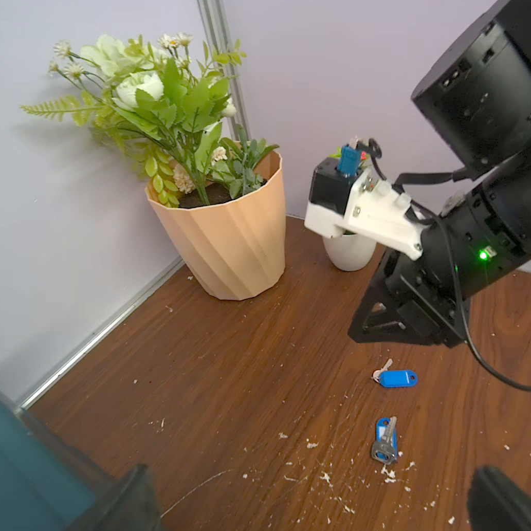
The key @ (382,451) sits 39 cm from the camera.
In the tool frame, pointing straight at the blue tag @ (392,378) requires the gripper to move down.
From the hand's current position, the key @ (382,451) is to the right.
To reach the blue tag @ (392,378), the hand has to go right.
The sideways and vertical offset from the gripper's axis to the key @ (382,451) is 8 cm right and 25 cm down.
